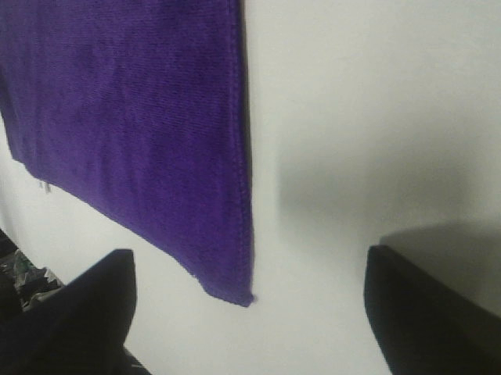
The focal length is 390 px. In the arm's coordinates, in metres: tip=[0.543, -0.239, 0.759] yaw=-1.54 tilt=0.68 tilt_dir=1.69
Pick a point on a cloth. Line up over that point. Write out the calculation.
Cloth: pixel (122, 90)
Where the gripper would land: (295, 240)
Offset right in the picture ≈ -0.117 m
Offset up in the picture ≈ 0.035 m
Picture right, in the arm's axes = (cos(yaw), sin(yaw)) = (cos(-1.54), sin(-1.54)) = (0.031, -1.000)
Picture up, in the arm's axes = (-sin(yaw), cos(yaw)) = (1.000, 0.031)
Move = offset right * picture right + offset up * picture up = -0.117 * (0.031, -1.000) + 0.035 * (1.000, 0.031) = (0.031, 0.118) m
Goal = tip + move = (0.543, -0.239) + (0.031, 0.118) = (0.574, -0.121) m
Distance to move = sqrt(0.031^2 + 0.118^2) = 0.122 m
Lined up already (within 0.02 m)? 0.122 >= 0.02, so no
